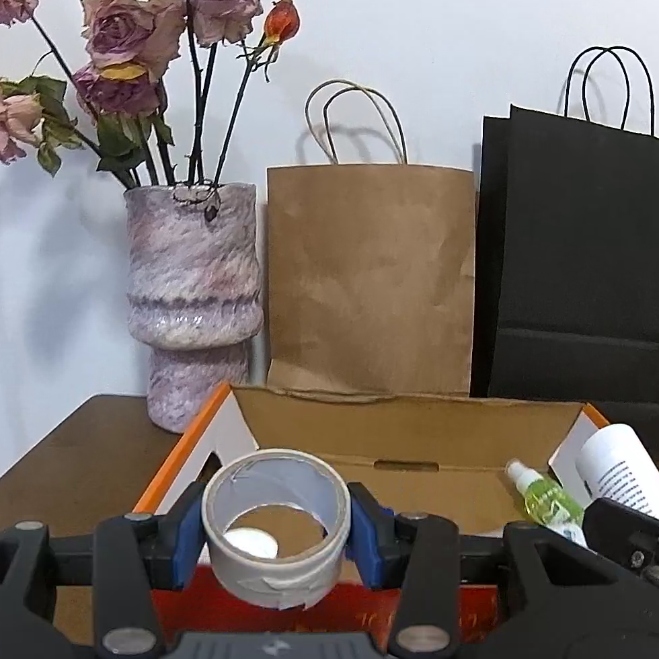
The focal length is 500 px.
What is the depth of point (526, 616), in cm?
6.0
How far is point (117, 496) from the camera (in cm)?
39.0
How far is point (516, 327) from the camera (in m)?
0.414
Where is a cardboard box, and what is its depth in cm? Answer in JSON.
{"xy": [436, 454], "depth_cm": 43.2}
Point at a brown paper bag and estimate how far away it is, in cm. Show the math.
Pixel: (368, 248)
Endpoints: (267, 235), (474, 238)
Span in the image = √((474 - 267)² + (238 - 235)²) = 207 px
True span ≈ 20.6 cm
Depth = focal length × true span / span in the image = 500 × 20.6 / 207 = 49.8 cm
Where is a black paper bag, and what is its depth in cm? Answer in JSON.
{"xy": [596, 224], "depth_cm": 37.6}
